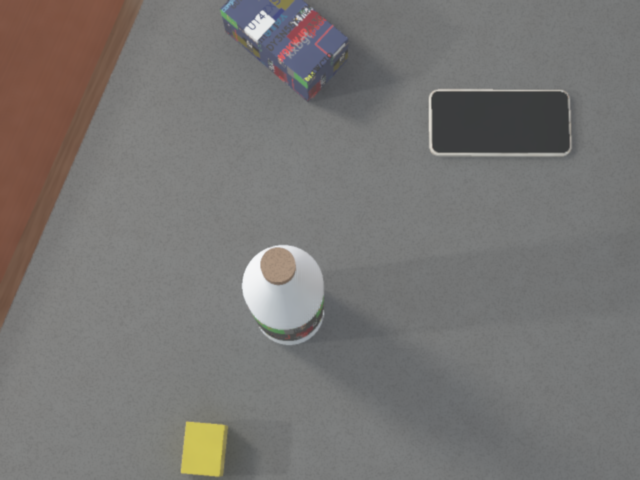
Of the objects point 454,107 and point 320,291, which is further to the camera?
point 454,107

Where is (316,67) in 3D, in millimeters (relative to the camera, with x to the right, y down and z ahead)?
(-4, -187, 1216)

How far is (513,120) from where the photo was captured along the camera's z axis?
49.93 inches

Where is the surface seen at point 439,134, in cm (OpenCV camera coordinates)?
(13.5, -11.9, 126.6)

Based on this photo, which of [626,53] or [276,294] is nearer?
[276,294]

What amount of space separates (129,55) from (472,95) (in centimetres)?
39.6

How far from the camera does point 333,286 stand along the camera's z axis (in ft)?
4.075

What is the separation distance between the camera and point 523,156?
126.7cm

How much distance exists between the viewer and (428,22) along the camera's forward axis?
130.0 cm

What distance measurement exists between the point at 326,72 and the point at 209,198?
0.192m

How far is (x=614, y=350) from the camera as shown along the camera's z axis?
1227 millimetres

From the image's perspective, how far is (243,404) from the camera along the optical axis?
1218 millimetres

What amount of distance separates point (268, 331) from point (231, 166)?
0.223 m

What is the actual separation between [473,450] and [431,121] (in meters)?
0.367

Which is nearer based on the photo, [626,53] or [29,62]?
[626,53]

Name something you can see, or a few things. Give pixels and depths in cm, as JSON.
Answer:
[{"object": "bottle", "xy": [285, 294], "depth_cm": 100.3}, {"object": "box", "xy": [288, 41], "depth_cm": 122.2}]

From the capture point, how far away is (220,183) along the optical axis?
1.265 metres

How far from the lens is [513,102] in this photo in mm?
1272
